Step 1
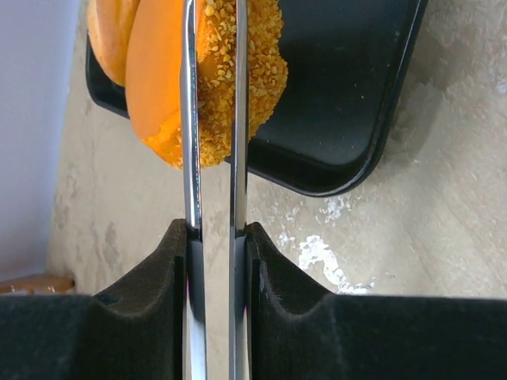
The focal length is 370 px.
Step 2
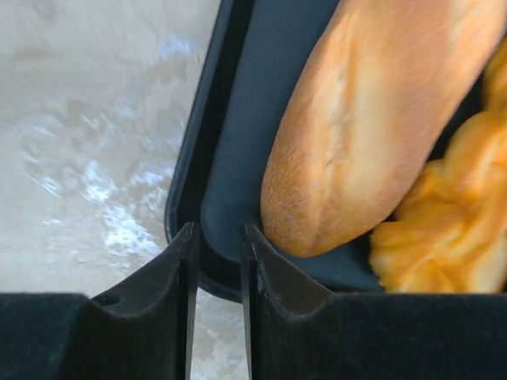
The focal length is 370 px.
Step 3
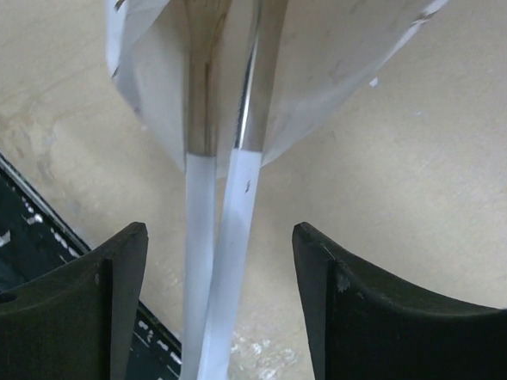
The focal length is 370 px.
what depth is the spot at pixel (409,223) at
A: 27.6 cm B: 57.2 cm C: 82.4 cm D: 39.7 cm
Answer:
A
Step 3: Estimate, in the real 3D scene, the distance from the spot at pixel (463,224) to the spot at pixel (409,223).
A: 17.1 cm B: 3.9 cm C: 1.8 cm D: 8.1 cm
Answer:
B
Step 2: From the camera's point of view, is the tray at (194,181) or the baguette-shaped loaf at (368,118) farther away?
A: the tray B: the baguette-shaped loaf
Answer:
A
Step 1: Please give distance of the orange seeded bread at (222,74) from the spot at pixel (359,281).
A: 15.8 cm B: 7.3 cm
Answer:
A
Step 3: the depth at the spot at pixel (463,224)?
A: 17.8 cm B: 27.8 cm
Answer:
B
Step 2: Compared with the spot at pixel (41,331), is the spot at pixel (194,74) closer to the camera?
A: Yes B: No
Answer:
B
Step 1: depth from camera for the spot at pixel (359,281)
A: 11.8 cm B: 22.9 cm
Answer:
B
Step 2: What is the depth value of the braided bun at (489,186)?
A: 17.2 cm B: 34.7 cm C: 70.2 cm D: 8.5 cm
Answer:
A
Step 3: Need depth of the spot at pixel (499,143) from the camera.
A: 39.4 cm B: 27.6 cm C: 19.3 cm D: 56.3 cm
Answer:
B
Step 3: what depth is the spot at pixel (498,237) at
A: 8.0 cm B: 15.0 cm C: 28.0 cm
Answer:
C
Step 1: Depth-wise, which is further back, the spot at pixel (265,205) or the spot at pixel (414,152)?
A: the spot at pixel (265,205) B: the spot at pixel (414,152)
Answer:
A
